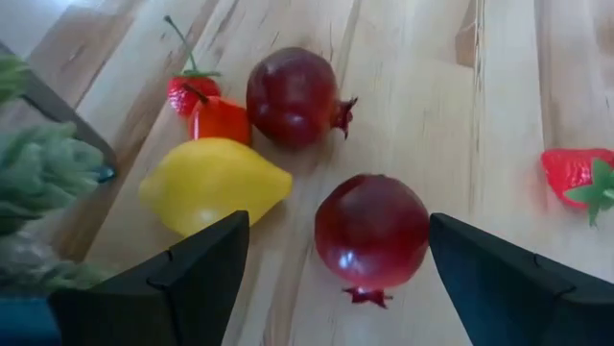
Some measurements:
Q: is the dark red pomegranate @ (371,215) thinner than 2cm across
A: Nope
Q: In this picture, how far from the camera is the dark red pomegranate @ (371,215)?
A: About 12.3cm
